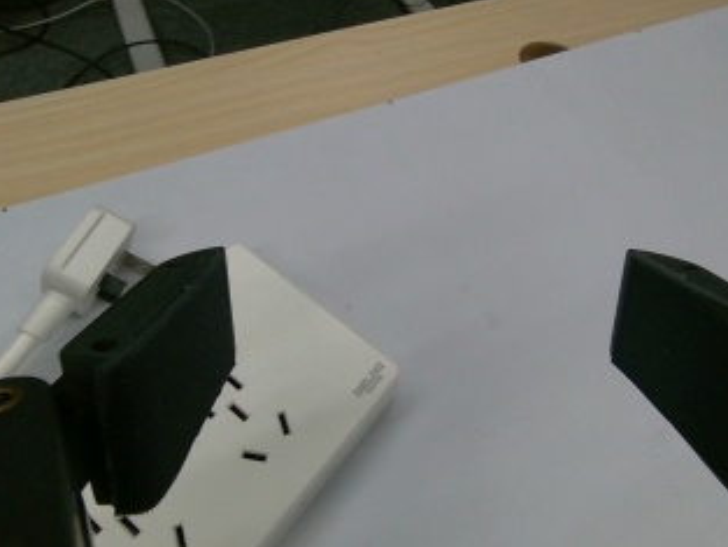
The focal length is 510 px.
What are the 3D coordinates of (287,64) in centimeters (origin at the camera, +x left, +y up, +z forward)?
(5.0, 13.8, 33.6)

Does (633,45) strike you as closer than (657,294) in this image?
No

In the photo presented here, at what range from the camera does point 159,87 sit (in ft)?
1.04

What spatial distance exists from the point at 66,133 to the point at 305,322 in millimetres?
202

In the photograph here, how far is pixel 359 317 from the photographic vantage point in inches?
8.55

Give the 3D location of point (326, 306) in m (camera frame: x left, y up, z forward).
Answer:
(0.016, -0.014, 0.220)

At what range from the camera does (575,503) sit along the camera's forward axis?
0.18 m

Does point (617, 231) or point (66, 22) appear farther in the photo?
point (66, 22)

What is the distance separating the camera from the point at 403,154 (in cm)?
27.0

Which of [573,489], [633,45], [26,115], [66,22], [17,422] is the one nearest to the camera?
[17,422]

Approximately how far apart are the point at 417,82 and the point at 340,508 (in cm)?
26.7

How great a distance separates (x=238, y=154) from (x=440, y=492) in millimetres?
187

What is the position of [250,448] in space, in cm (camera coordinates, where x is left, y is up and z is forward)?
(3.7, -5.7, 16.5)

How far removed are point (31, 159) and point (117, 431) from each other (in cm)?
26.9

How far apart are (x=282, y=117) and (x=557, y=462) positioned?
241 mm

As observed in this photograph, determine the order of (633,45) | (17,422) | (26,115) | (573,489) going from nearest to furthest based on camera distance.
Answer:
(17,422), (573,489), (26,115), (633,45)

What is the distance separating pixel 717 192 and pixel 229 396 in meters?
0.28

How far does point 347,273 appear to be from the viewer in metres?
0.23

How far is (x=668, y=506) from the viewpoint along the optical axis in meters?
0.18

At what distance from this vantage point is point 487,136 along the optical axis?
0.28 meters

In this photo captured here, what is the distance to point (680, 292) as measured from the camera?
0.08 metres

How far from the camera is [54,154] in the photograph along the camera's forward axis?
0.28 meters

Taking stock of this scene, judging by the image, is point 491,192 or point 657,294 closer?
point 657,294
